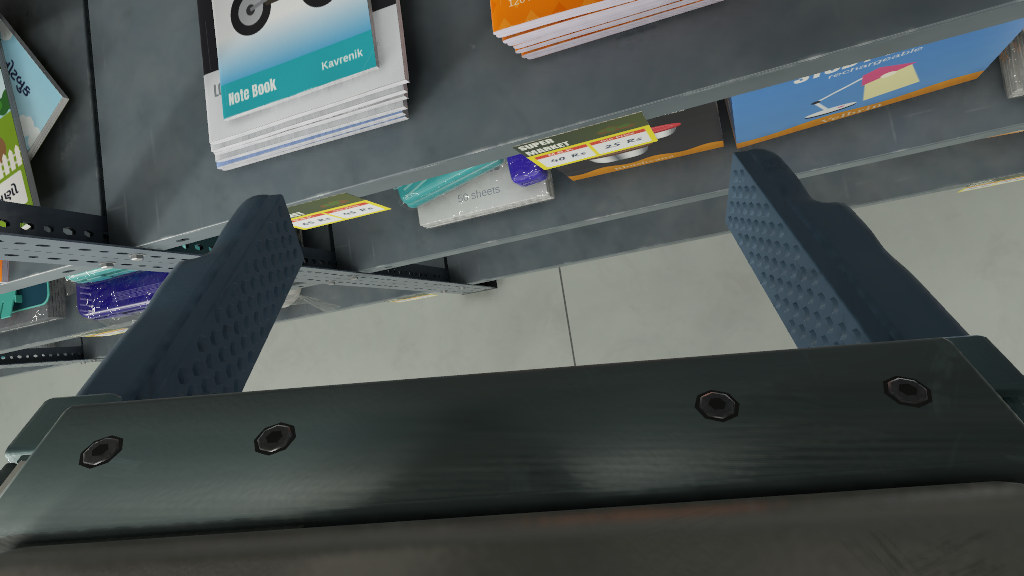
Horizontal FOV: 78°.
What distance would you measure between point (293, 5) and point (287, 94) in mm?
74

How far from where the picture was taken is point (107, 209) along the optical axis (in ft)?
2.153

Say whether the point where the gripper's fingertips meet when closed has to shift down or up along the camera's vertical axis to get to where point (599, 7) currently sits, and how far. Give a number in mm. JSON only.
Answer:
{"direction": "up", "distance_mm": 168}

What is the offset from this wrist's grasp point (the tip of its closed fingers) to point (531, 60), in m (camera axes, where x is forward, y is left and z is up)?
(0.331, -0.016, 0.156)

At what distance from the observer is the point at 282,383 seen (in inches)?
68.15

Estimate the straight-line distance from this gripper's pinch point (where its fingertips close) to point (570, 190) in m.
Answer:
0.726

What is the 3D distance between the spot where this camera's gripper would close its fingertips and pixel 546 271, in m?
1.313

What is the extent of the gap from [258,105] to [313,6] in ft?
0.303

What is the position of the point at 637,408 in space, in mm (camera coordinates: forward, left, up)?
(72, -14, -14)

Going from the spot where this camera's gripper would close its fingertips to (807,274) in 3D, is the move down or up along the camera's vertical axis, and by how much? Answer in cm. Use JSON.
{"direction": "down", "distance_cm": 1.8}

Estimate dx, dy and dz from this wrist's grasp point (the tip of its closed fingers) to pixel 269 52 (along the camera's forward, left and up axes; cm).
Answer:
(36.7, 20.1, 17.6)

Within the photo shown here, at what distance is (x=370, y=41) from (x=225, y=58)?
0.481 ft

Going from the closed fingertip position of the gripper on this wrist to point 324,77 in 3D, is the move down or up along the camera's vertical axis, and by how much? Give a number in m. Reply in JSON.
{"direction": "up", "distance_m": 0.148}

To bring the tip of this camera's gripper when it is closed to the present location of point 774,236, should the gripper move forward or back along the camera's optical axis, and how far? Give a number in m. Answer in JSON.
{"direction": "back", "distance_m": 0.031}

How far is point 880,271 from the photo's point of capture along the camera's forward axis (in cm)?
10.8

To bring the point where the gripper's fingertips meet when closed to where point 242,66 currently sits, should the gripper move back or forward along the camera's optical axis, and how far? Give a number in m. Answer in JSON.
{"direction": "forward", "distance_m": 0.377}

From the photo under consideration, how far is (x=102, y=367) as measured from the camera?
0.108m

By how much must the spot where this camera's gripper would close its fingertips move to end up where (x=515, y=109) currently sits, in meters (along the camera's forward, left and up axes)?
(0.334, -0.004, 0.119)

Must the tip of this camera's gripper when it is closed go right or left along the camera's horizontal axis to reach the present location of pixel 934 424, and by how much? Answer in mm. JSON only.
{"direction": "right", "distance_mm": 45}

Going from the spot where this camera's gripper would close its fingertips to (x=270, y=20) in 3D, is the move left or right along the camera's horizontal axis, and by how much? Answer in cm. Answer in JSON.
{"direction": "left", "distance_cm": 20.1}
